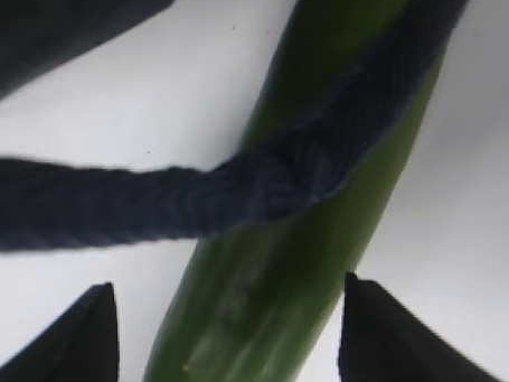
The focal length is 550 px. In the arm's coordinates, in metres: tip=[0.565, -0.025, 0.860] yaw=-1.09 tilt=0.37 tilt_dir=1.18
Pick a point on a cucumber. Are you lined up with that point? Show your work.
Cucumber: at (307, 260)
Going straight down, the gripper lands at: (247, 292)
Offset right in the image ≈ 0.015 m
Offset up in the image ≈ 0.009 m
Image right, in the arm's axes = (cos(yaw), sin(yaw)) = (cos(-1.09), sin(-1.09)) = (0.462, -0.887)
Image up, in the arm's axes = (-sin(yaw), cos(yaw)) = (0.887, 0.462)
Move = offset right · image right + offset up · image up = 0.015 · (0.462, -0.887) + 0.009 · (0.887, 0.462) = (0.015, -0.009) m
Target = tip + move = (0.565, -0.025) + (0.015, -0.009) = (0.580, -0.034) m
Length of the move = √(0.015² + (-0.009)²) = 0.017 m
Lined up (within 0.02 m)? 0.017 < 0.02, so yes
